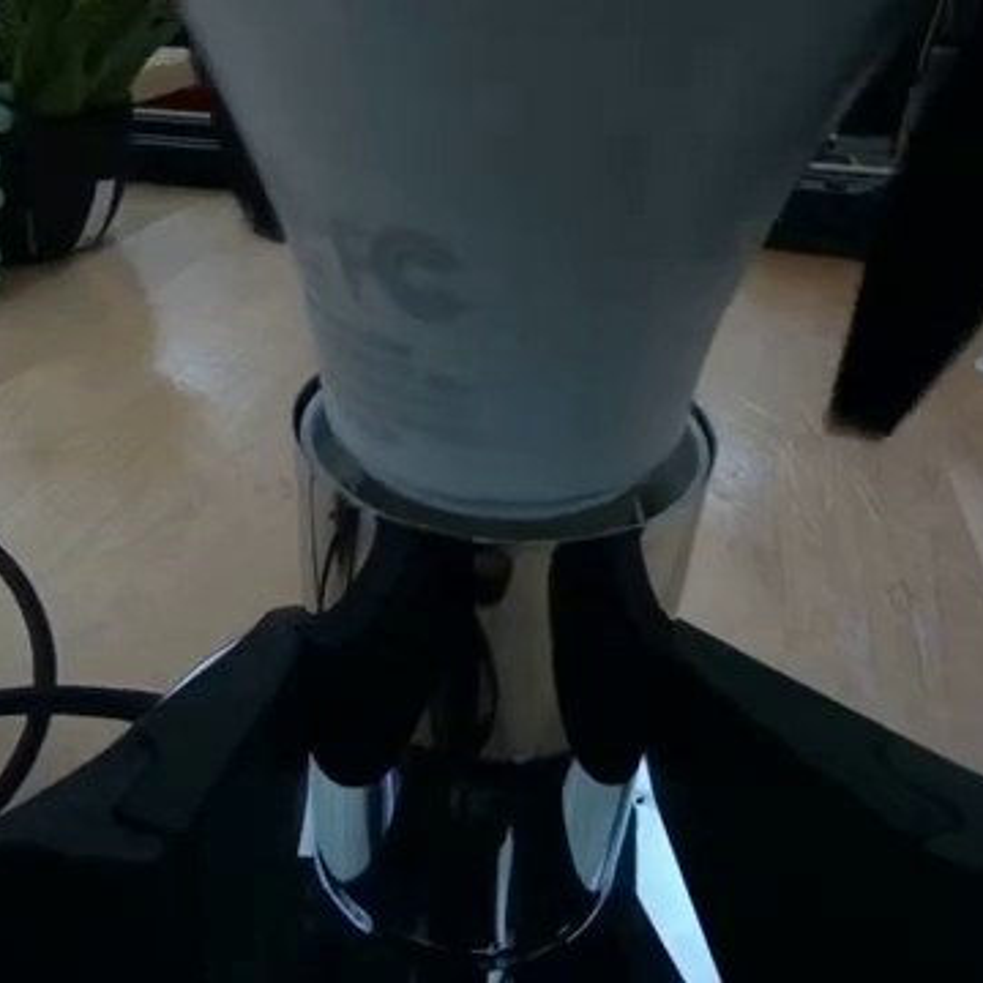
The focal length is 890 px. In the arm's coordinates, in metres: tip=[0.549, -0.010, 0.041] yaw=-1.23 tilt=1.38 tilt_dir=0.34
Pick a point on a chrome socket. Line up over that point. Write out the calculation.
Chrome socket: pixel (473, 722)
Spot straight below the gripper: (446, 869)
Error right in the image ≈ -0.003 m
Error up in the image ≈ -0.019 m (as if seen from straight overhead; perspective puts the point's pixel above the landing spot)
Image right, in the arm's axes = (cos(yaw), sin(yaw)) = (cos(-1.23), sin(-1.23)) = (0.334, -0.942)
Image up, in the arm's axes = (-sin(yaw), cos(yaw)) = (0.942, 0.334)
Move = error right × image right + error up × image up = -0.003 × (0.334, -0.942) + (-0.019) × (0.942, 0.334) = (-0.019, -0.004) m
Target = tip + move = (0.549, -0.010) + (-0.019, -0.004) = (0.530, -0.014) m
Distance to move = √((-0.019)² + (-0.004)²) = 0.019 m
Lined up before the move (within 0.02 m)? 0.019 < 0.02, so yes
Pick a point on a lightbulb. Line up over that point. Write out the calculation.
Lightbulb: pixel (509, 249)
Spot straight below the gripper: (446, 869)
Error right in the image ≈ -0.004 m
Error up in the image ≈ -0.021 m (as if seen from straight overhead; perspective puts the point's pixel above the landing spot)
Image right, in the arm's axes = (cos(yaw), sin(yaw)) = (cos(-1.23), sin(-1.23)) = (0.334, -0.942)
Image up, in the arm's axes = (-sin(yaw), cos(yaw)) = (0.942, 0.334)
Move = error right × image right + error up × image up = -0.004 × (0.334, -0.942) + (-0.021) × (0.942, 0.334) = (-0.021, -0.003) m
Target = tip + move = (0.549, -0.010) + (-0.021, -0.003) = (0.528, -0.013) m
Distance to move = √((-0.021)² + (-0.003)²) = 0.021 m
Lined up before the move (within 0.02 m)? 0.021 ≥ 0.02, so no
